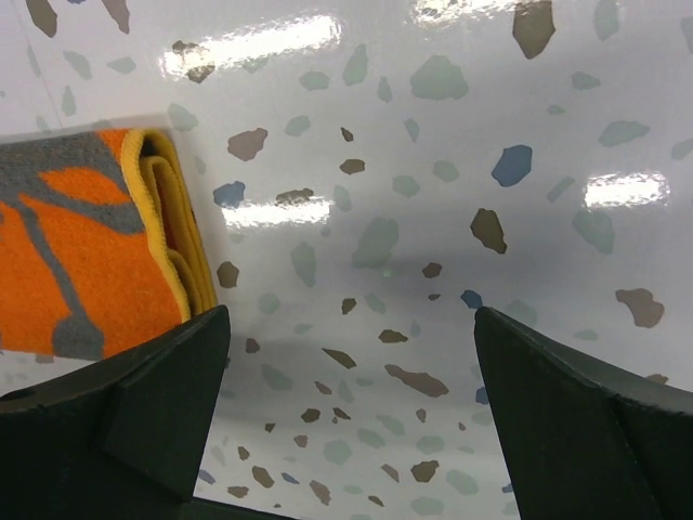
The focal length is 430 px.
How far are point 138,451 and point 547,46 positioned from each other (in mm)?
158

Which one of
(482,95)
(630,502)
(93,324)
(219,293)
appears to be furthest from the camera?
(93,324)

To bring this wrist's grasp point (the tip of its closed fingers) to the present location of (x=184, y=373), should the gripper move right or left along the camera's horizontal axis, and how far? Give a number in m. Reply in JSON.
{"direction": "left", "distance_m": 0.043}

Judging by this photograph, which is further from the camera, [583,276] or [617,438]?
[583,276]

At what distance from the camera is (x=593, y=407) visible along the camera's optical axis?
7.6 centimetres

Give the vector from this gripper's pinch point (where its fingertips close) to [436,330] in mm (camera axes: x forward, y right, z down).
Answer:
(40, 38, 11)

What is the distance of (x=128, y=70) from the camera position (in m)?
0.183

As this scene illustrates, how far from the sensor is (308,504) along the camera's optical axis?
271 mm

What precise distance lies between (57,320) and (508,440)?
257 mm

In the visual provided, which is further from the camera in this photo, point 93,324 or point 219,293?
point 93,324

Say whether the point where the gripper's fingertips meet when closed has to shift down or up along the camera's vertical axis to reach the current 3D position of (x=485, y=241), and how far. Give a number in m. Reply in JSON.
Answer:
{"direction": "up", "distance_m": 0.028}

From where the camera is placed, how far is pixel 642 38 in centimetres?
12.6

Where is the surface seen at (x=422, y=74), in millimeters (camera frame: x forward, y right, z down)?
(148, 24, -67)

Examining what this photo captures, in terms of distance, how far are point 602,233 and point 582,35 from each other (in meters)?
0.066

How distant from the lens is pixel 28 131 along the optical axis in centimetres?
21.5

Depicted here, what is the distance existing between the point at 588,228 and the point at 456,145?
2.21 inches

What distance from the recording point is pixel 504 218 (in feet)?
0.526

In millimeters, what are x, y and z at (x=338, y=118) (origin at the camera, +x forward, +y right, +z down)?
(164, -6, -57)

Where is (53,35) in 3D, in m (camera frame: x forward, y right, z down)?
(0.187, -0.134, -0.103)

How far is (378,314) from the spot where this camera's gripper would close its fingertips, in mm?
48

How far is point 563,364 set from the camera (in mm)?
94

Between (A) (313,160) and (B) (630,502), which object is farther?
(A) (313,160)

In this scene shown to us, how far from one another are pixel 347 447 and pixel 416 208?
0.477 feet

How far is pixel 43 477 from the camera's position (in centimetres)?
6.2

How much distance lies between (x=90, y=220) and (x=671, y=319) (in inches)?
10.04

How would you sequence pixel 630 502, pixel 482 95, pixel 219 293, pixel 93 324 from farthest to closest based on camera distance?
pixel 93 324 > pixel 219 293 > pixel 482 95 > pixel 630 502

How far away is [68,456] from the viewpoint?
0.216ft
